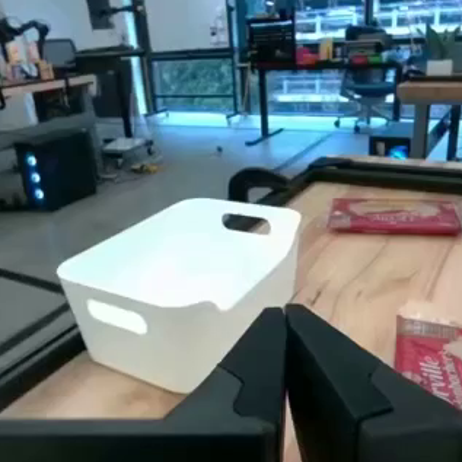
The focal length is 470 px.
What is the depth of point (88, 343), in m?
0.39
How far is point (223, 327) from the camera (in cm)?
34.1
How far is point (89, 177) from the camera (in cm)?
354.1
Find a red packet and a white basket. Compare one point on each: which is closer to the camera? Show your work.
Red packet: at (381, 216), depth ≈ 62.7 cm
White basket: at (169, 289), depth ≈ 48.8 cm
Compare the depths: 48.8 < 62.7
Closer to the camera: white basket
